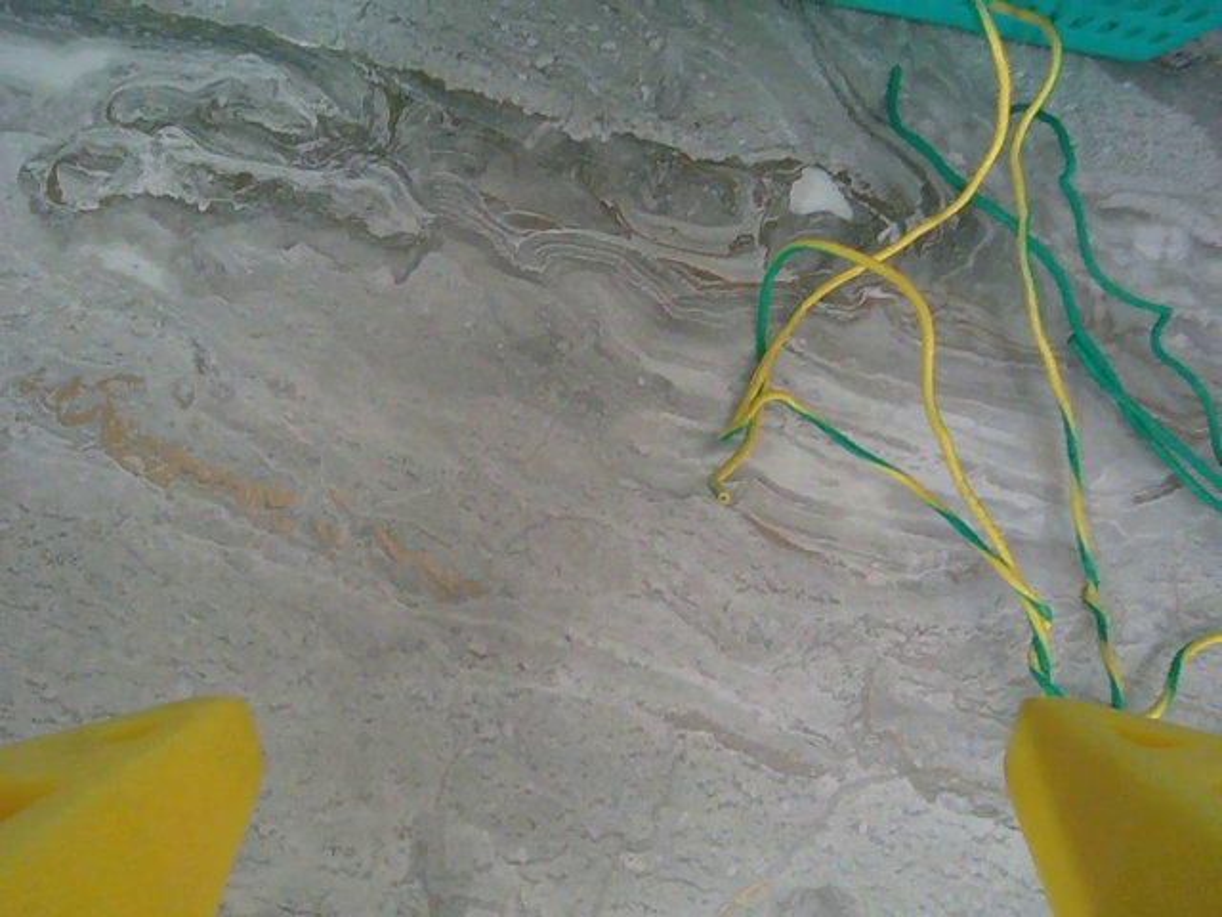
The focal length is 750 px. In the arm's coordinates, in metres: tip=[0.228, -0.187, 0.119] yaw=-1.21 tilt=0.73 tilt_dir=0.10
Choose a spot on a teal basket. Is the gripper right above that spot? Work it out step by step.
Teal basket: at (1127, 29)
Spot straight below the gripper: (539, 696)
Offset right in the picture ~ 0.194 m
Offset up in the picture ~ 0.217 m
Picture right, in the arm's axes = (cos(yaw), sin(yaw)) = (cos(-1.21), sin(-1.21)) = (0.353, -0.936)
Picture up, in the arm's axes = (-sin(yaw), cos(yaw)) = (0.936, 0.353)
Move = offset right * picture right + offset up * picture up = 0.194 * (0.353, -0.936) + 0.217 * (0.936, 0.353) = (0.272, -0.105) m
Target = tip + move = (0.228, -0.187) + (0.272, -0.105) = (0.500, -0.292) m
Distance to move = sqrt(0.272**2 + (-0.105)**2) = 0.292 m
Lined up (within 0.02 m)? 0.292 >= 0.02, so no
